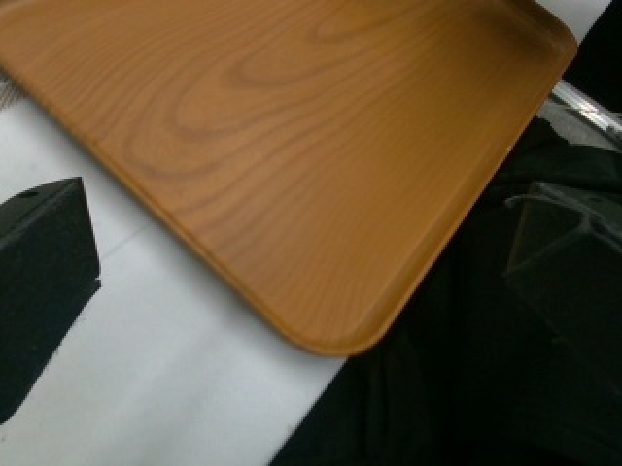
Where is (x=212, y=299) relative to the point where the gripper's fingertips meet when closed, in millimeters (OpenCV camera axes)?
(-39, 34, 76)

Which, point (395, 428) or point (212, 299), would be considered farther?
point (395, 428)

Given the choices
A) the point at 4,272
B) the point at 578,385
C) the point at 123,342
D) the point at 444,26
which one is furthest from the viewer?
the point at 444,26

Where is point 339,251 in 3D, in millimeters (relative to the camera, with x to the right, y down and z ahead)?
(14, 9, 212)

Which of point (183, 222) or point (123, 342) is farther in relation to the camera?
point (183, 222)

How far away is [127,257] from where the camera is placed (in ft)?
0.58

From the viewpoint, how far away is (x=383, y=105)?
27.2 cm

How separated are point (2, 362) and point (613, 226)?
9.7cm

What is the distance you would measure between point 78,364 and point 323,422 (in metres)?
0.13

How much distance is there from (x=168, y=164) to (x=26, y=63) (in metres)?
0.09

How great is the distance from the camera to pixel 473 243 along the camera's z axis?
27.5 cm

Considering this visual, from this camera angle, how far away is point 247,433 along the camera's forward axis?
0.536 feet

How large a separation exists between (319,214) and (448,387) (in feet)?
0.40

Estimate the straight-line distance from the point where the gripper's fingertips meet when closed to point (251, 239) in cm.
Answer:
9.4

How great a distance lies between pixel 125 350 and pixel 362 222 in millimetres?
130

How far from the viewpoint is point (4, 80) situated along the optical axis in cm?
19.6

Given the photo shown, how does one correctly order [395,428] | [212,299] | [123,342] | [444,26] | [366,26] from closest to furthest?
[123,342], [212,299], [395,428], [366,26], [444,26]

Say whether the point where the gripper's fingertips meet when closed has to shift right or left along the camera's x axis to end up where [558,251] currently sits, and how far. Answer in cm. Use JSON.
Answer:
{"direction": "right", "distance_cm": 4.8}

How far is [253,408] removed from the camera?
169 mm

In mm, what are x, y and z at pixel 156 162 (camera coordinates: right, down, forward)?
(-75, -35, 200)

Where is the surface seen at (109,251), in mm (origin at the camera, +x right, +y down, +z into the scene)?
(-88, 8, 177)

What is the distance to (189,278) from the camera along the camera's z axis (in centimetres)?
18.4

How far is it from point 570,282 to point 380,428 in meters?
0.19

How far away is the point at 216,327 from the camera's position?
17.8cm

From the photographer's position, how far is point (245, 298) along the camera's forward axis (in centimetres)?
17.9

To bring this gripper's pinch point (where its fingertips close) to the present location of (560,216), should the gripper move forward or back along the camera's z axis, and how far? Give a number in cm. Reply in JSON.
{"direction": "back", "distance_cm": 2.9}

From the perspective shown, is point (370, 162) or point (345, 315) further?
point (370, 162)
